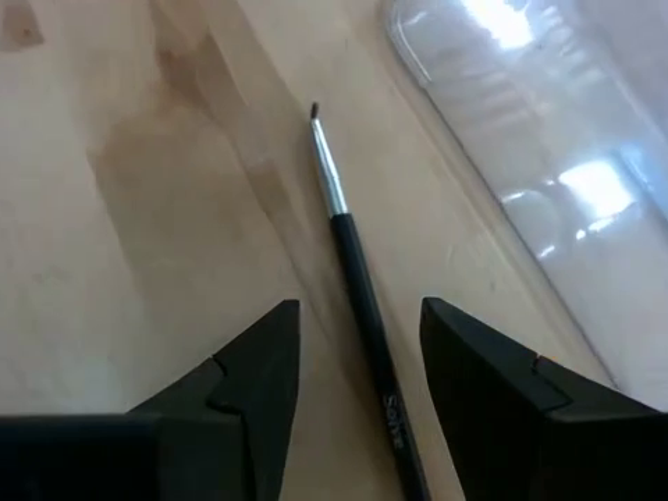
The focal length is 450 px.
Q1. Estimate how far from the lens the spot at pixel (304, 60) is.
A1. 14.3 centimeters.

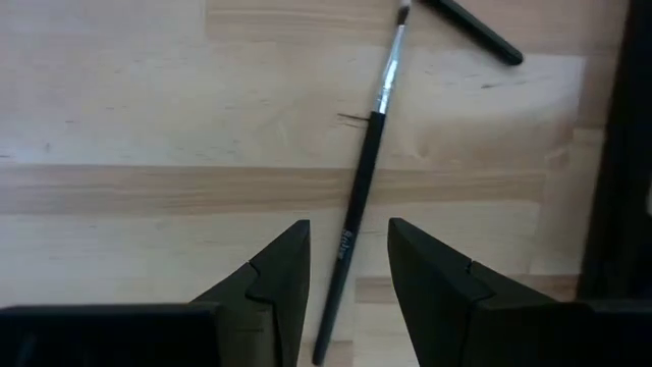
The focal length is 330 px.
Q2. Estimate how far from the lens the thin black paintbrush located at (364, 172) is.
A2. 12.8 centimeters.

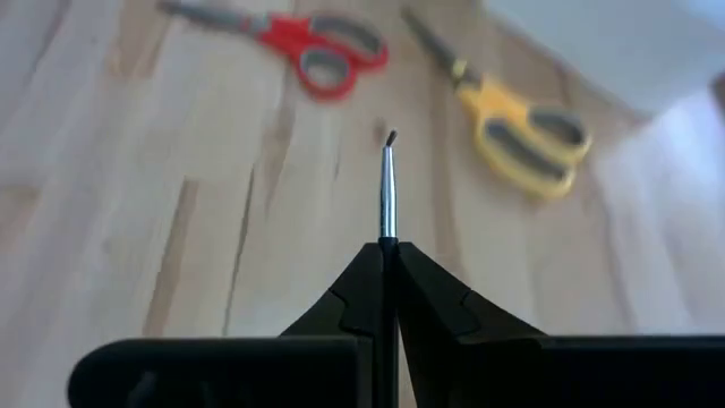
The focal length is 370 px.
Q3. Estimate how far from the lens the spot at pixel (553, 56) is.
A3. 28.9 centimeters.

